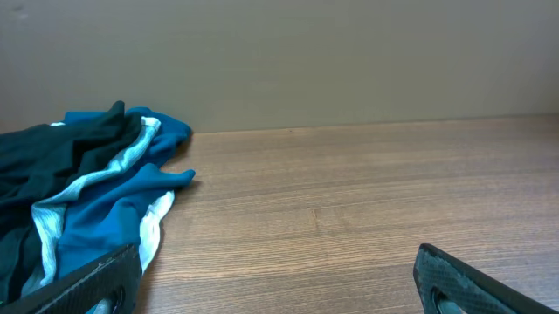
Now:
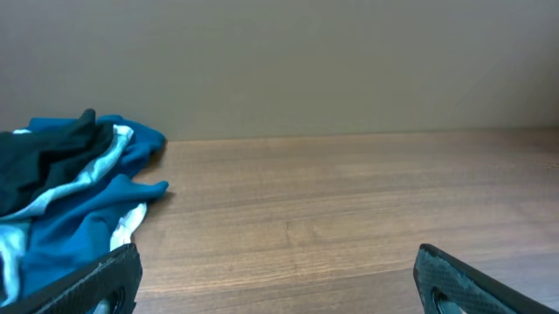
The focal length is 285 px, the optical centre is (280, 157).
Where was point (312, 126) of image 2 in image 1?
[338, 114]
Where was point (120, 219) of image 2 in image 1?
[149, 206]
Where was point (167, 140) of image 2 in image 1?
[193, 132]
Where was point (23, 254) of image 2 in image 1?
[59, 235]
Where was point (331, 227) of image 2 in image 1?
[362, 215]
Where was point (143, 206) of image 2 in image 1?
[171, 193]
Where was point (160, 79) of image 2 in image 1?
[185, 70]
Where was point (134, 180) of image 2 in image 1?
[162, 169]
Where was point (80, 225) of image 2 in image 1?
[111, 210]
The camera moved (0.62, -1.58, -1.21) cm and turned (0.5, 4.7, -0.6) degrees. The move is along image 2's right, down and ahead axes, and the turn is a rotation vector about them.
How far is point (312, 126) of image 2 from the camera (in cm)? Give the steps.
In image 1: (338, 114)
Lens distortion: small
With the camera's turn undone = (338, 114) rotated by (-0.5, -4.7, 0.6) degrees = (314, 118)
Shift in y = 118 - 126 = -8 px, too small to triangulate
Depth by eye ≈ 65.2 cm
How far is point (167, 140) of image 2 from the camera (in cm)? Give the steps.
In image 1: (193, 132)
Lens distortion: small
With the camera's turn undone = (193, 132) rotated by (-0.5, -4.7, 0.6) degrees = (167, 133)
Shift in y = 133 - 140 = -7 px, too small to triangulate
Depth by eye ≈ 61.3 cm
